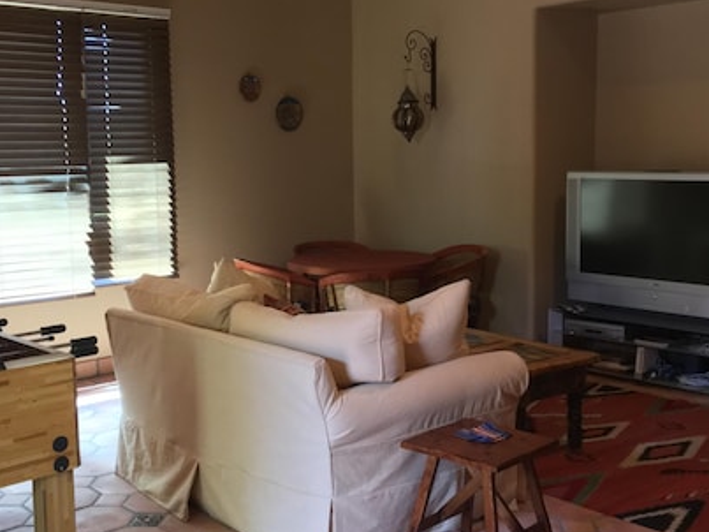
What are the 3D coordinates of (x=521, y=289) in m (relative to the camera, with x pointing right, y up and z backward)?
(1.05, -0.15, -5.84)

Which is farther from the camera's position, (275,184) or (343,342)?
(275,184)

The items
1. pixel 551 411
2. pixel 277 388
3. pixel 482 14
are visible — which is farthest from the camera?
pixel 482 14

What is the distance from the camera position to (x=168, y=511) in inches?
142

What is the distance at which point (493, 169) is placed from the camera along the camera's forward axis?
5.93 meters

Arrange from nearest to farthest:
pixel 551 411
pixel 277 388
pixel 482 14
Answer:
1. pixel 277 388
2. pixel 551 411
3. pixel 482 14

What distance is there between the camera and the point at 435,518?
3142 millimetres

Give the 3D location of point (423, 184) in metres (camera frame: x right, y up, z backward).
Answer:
(0.48, 0.57, -6.42)

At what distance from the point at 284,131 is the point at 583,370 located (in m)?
3.10

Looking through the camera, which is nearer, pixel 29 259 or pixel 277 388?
pixel 277 388

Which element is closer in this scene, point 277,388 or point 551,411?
point 277,388

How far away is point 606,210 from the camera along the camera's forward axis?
211 inches

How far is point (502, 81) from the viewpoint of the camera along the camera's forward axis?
19.1ft

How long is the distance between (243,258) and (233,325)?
2.88 m

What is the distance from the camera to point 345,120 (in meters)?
6.82

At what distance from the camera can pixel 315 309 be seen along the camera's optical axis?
5742 millimetres

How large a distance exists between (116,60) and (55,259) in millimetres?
1254

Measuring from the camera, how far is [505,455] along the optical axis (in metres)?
2.92

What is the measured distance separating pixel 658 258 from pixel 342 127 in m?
2.62

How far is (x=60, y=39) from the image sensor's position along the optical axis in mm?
5294

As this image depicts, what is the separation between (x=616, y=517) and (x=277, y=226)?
11.5 ft

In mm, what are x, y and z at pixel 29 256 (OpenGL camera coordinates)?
(-1876, 56, -5284)

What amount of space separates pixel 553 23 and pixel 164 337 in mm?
3366
